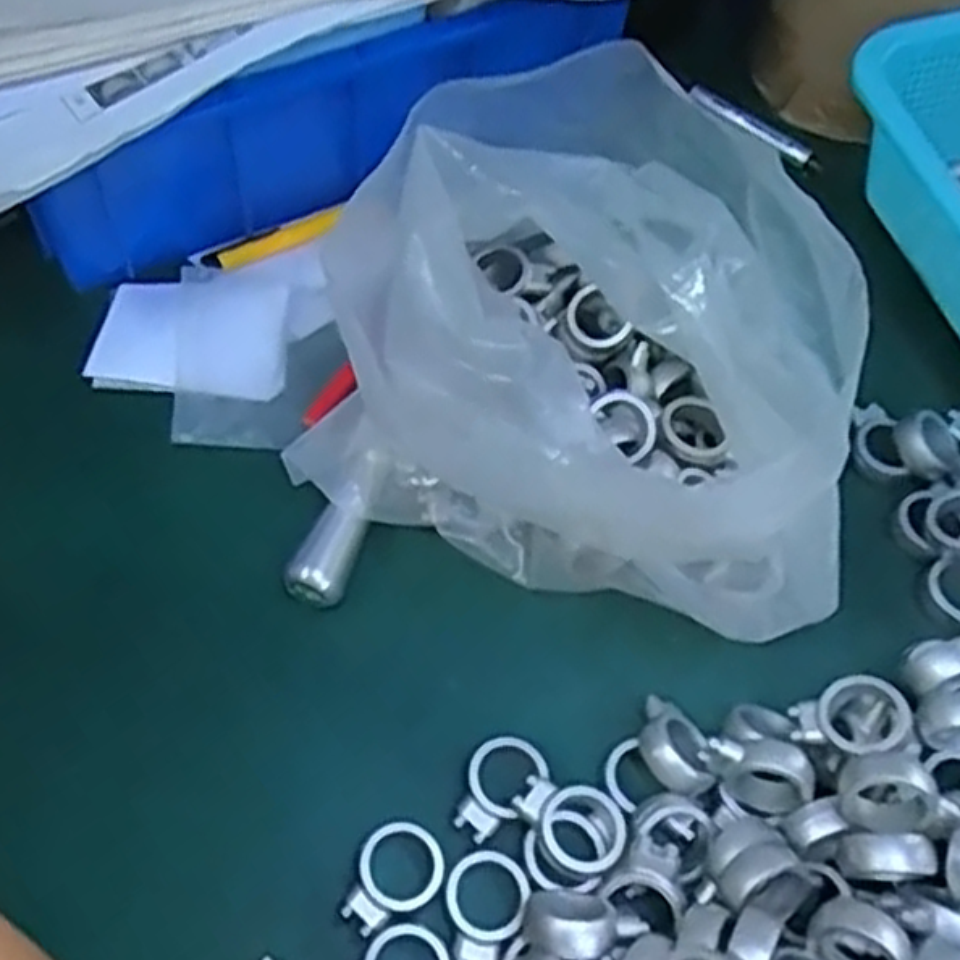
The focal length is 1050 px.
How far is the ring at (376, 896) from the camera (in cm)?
31.9
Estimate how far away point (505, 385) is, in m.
0.285
